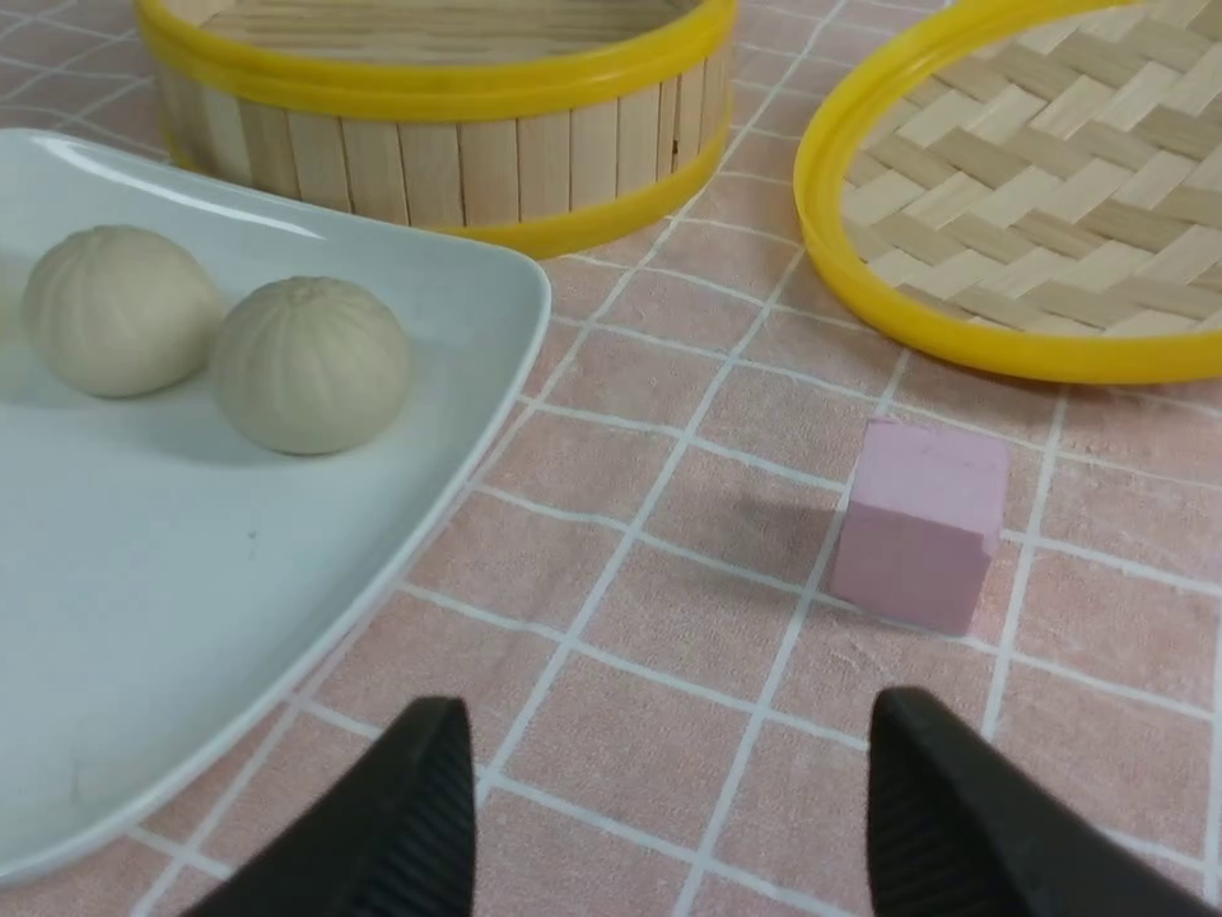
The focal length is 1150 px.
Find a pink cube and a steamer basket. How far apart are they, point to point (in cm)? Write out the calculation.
Pink cube: pixel (917, 549), depth ≈ 27.0 cm
Steamer basket: pixel (509, 122), depth ≈ 37.0 cm
Offset in the image plane ≈ 16.8 cm
Depth offset = 37.0 − 27.0 = 10.0 cm
Straight-line distance = √(offset in the image plane² + depth offset²) = √(16.8² + 10.0²) = 19.6 cm
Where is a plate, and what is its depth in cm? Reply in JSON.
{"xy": [79, 575], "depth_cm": 28.7}
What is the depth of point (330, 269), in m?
0.38
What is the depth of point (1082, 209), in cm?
40.3
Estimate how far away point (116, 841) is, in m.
0.23
